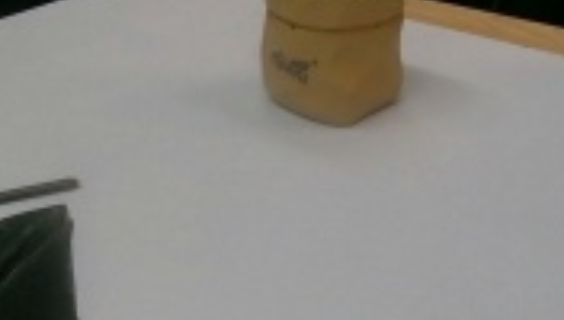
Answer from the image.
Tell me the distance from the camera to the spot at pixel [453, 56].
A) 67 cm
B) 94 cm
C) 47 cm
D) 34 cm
C

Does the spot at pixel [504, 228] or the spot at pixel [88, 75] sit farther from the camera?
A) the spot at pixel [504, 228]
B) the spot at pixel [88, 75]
B

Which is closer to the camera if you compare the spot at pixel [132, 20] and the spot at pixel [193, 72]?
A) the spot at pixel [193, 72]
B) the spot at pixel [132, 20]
A

